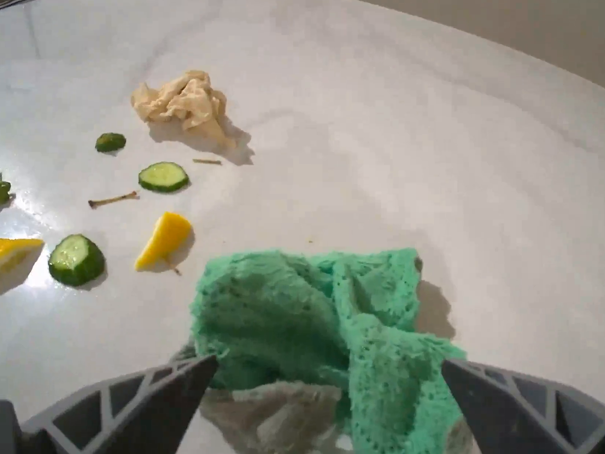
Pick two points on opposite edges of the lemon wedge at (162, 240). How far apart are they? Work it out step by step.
Actual size: about 3.5 cm
Edge pixels: (139, 270), (182, 216)
Size in pixels = sqrt((182 - 139)^2 + (270 - 216)^2) = 69 px
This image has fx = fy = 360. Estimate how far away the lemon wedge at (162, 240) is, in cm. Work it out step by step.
Distance = focal length * actual size / size in pixels = 360 * 3.5 / 69 = 18.3 cm
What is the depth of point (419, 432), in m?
0.114
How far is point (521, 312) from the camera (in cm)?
18.8
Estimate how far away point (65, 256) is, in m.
0.161
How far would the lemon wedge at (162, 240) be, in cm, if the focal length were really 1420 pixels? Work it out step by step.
Distance = focal length * actual size / size in pixels = 1420 * 3.5 / 69 = 72.0 cm
